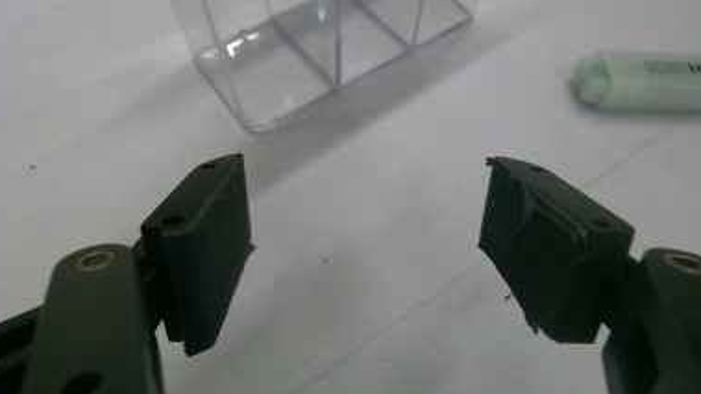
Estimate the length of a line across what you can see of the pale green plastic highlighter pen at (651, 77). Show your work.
True size: about 2.3 cm
Opposite edges: (651, 109), (652, 53)
Size in the image = sqrt((652 - 651)^2 + (109 - 53)^2) = 56 px
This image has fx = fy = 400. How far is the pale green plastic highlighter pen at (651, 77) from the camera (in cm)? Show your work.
Depth = focal length * true size / size in the image = 400 * 2.3 / 56 = 16.4 cm
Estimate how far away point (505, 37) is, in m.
0.192
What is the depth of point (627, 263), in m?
0.075
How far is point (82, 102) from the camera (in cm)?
17.0
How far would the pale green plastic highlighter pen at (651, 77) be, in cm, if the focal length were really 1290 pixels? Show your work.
Depth = focal length * true size / size in the image = 1290 * 2.3 / 56 = 53.0 cm
